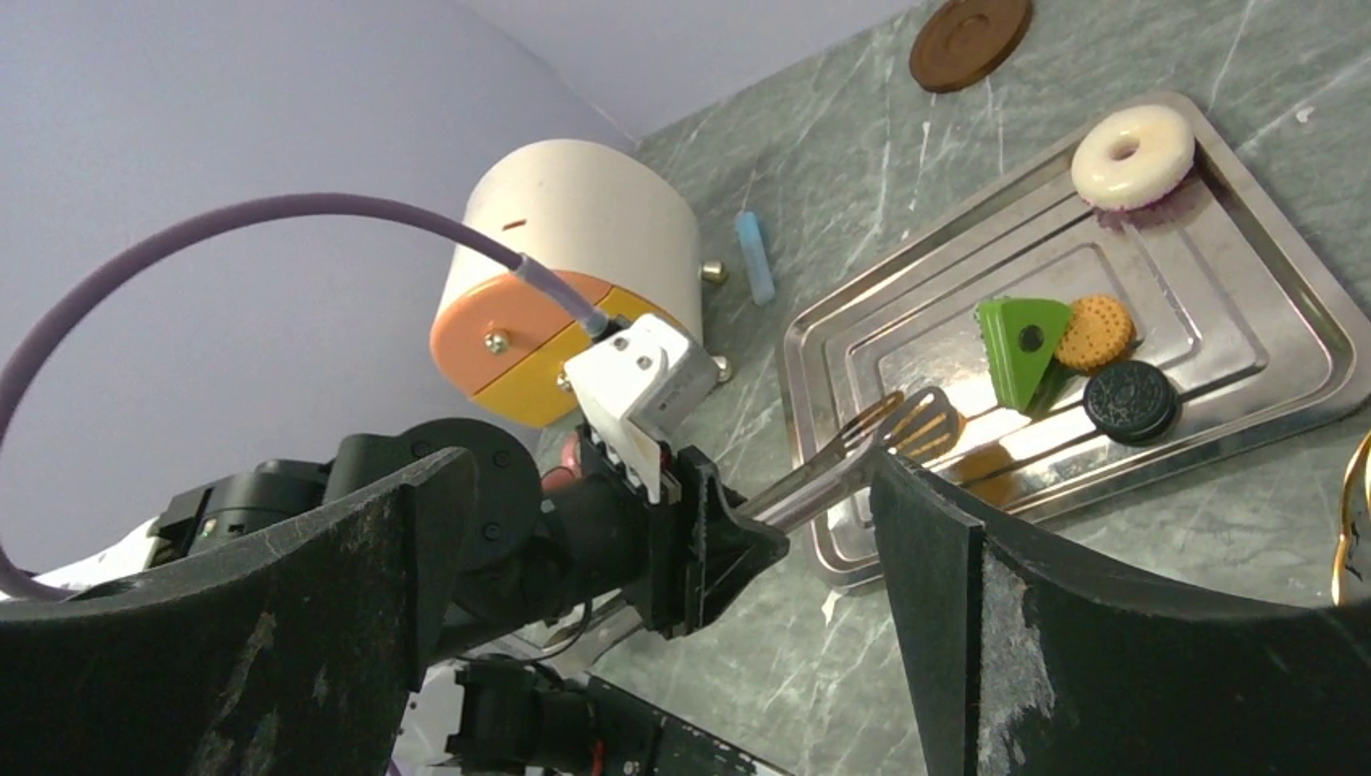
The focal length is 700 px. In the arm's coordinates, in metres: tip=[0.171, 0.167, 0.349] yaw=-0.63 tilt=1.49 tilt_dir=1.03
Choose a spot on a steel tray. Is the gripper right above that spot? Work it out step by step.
Steel tray: pixel (1253, 330)
Spot straight below the gripper: (1164, 689)
Gap right in the image ≈ 0.102 m
Gap up in the image ≈ 0.171 m
Image right, in the arm's axes = (cos(yaw), sin(yaw)) = (cos(-0.63), sin(-0.63)) = (0.808, -0.589)
Image up, in the arm's axes = (-sin(yaw), cos(yaw)) = (0.589, 0.808)
Move = gap right × image right + gap up × image up = 0.102 × (0.808, -0.589) + 0.171 × (0.589, 0.808) = (0.183, 0.078) m
Target = tip + move = (0.171, 0.167) + (0.183, 0.078) = (0.354, 0.245) m
Length of the move = √(0.183² + 0.078²) = 0.199 m
Lined up (within 0.02 m)? 0.199 ≥ 0.02, so no
